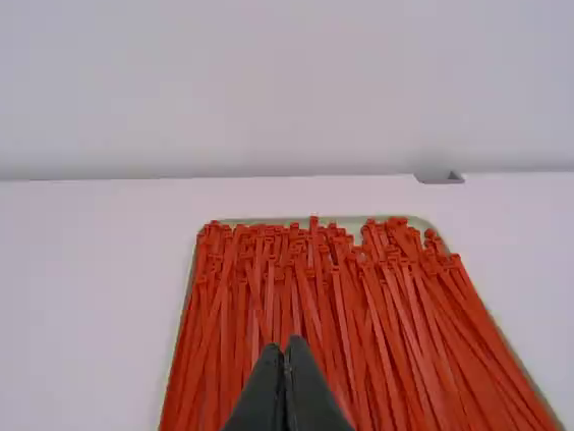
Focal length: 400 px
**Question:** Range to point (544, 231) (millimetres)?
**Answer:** 457

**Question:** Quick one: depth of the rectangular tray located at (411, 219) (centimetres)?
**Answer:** 46.1

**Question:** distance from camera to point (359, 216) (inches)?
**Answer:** 18.1

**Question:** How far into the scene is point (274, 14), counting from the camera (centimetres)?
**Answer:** 47.7

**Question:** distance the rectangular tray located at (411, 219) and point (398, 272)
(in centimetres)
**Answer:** 10.8

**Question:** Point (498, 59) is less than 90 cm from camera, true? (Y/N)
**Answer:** Y

